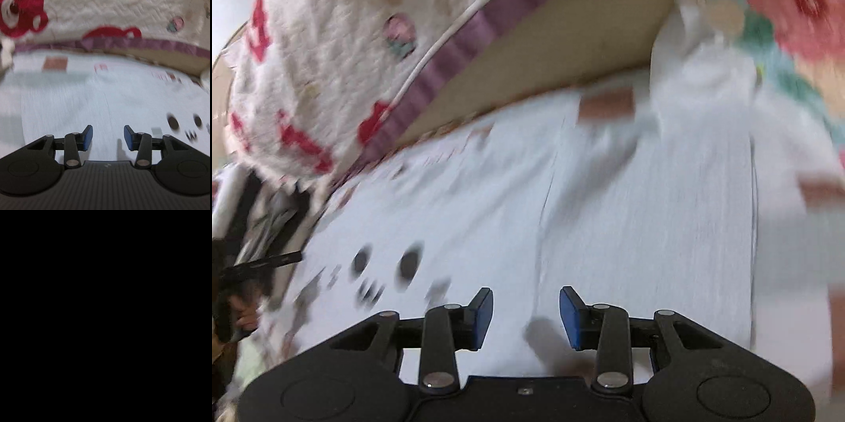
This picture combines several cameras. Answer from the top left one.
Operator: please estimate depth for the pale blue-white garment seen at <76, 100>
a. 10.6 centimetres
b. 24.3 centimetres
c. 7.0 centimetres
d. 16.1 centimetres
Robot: b
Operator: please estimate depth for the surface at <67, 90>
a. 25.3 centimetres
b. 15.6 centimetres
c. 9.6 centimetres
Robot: a
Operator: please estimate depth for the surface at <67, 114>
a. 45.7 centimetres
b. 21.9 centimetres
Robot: b
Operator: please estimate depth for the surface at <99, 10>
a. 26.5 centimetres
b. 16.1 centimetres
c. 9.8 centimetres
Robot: a
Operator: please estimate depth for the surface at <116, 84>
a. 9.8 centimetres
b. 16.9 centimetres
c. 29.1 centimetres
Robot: c
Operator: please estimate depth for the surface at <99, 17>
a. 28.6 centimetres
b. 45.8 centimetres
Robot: a
